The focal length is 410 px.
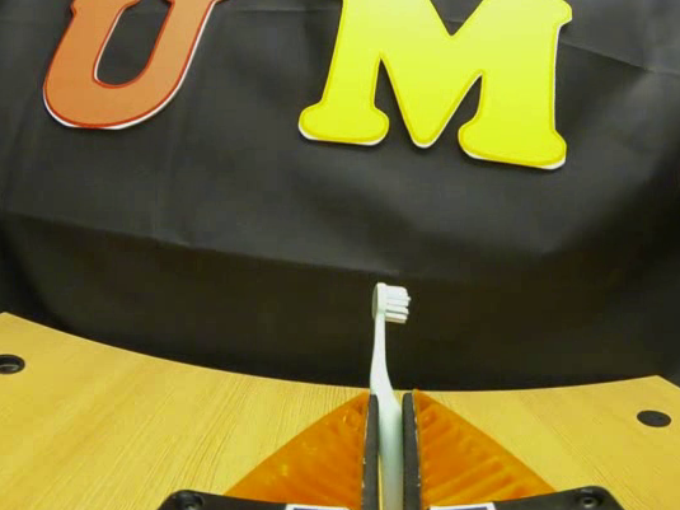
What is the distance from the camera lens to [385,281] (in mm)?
458

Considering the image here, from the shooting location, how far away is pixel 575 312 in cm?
46.2

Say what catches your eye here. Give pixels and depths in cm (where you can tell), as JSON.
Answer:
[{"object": "white toothbrush", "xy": [389, 422]}, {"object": "desktop", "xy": [94, 452], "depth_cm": 26.7}]

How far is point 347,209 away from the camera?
0.450 metres

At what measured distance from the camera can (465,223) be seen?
0.443 metres

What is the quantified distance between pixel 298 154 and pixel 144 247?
0.226 meters

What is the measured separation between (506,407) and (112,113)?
0.647m

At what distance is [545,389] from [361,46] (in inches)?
22.00

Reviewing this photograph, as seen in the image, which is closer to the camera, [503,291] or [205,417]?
[205,417]

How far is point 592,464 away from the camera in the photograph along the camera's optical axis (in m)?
0.292

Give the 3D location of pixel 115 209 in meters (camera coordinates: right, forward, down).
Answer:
(-0.283, 0.450, -0.059)

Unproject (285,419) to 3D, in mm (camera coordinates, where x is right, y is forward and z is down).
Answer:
(-61, 392, 194)

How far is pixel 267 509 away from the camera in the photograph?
0.069 m

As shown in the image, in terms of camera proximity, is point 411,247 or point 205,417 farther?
point 411,247

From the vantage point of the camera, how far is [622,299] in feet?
1.499

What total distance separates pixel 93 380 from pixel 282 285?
26.6cm

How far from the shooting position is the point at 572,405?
424 mm
